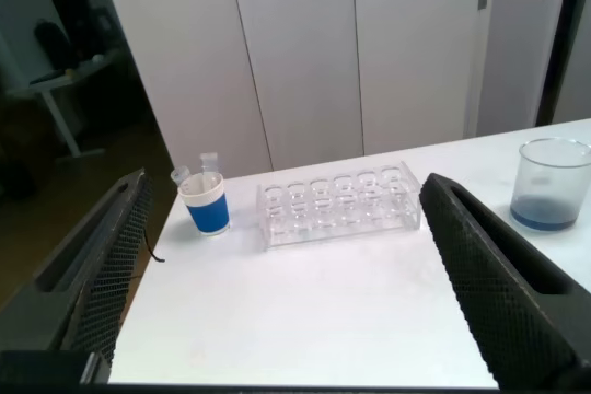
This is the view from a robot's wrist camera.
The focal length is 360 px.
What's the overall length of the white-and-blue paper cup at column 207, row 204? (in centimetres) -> 10.7 cm
